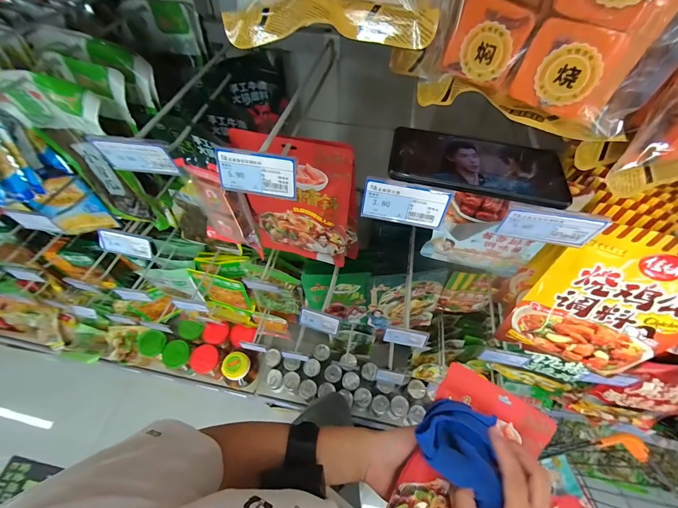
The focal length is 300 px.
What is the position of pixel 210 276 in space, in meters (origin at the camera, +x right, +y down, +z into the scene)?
(-0.335, 0.060, 0.784)

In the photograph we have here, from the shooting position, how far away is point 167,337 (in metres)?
1.239

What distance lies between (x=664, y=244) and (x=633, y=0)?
259 mm

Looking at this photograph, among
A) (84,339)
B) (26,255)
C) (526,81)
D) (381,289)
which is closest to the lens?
(526,81)

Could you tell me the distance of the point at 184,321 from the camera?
1.285 meters

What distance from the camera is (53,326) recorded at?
52.24 inches

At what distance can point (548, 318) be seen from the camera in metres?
0.429

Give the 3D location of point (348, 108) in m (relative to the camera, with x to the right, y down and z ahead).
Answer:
(0.020, -0.311, 0.644)

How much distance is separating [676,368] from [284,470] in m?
0.786

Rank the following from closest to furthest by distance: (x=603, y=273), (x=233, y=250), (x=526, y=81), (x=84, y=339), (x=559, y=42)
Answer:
(x=559, y=42), (x=526, y=81), (x=603, y=273), (x=233, y=250), (x=84, y=339)

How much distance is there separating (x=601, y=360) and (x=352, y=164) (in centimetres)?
45.1

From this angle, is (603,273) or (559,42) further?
(603,273)

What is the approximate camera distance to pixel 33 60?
0.451 metres

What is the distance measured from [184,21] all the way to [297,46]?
20.0 cm

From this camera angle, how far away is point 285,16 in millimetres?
180

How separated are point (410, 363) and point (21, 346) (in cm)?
185.5

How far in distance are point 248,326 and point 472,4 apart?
1195mm

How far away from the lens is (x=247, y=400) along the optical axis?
1.252 meters

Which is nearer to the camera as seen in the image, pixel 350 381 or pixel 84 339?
pixel 350 381

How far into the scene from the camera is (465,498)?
1.033 ft

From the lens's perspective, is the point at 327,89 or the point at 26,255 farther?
the point at 26,255

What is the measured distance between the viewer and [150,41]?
0.545 meters

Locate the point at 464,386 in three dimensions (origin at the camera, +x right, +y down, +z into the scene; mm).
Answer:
(153, 162, 368)
